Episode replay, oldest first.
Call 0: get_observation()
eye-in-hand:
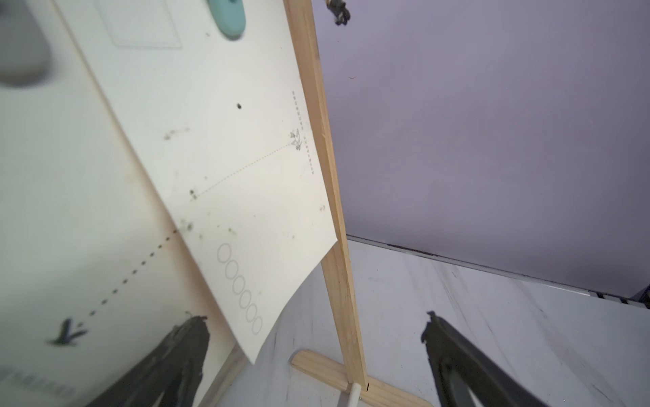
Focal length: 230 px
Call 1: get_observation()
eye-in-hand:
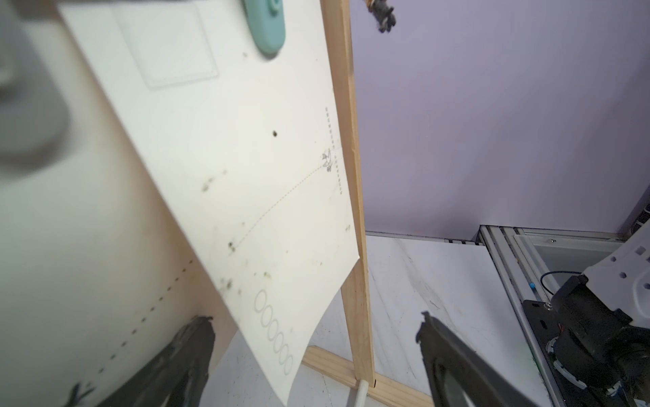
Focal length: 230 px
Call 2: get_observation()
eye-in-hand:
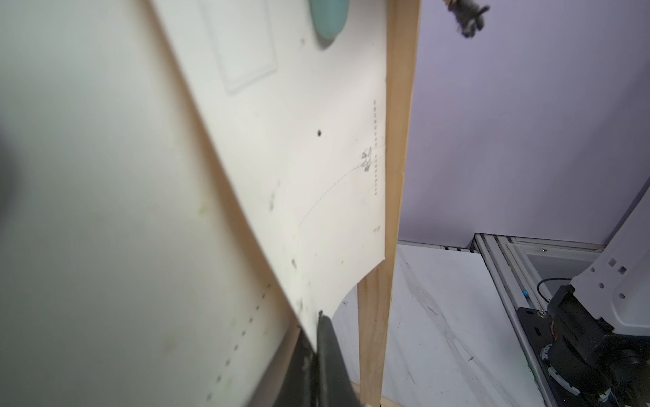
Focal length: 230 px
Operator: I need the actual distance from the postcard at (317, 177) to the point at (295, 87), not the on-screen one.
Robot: 1.4 inches
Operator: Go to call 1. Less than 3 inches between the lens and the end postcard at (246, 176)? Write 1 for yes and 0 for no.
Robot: 0
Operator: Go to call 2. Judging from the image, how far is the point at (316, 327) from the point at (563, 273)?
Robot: 26.9 inches
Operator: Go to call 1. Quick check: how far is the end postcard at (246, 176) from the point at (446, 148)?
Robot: 21.4 inches
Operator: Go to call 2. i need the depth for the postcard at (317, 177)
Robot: 3.8 inches
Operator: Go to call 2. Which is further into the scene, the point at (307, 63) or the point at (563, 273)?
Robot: the point at (563, 273)
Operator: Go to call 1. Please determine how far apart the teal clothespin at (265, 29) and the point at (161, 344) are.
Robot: 4.4 inches
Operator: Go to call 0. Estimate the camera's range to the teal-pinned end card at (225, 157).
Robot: 4.0 inches
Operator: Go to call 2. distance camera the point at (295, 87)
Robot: 2.8 inches
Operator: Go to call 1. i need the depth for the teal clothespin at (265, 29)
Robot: 3.2 inches
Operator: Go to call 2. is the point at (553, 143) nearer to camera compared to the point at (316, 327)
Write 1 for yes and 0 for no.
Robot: 0
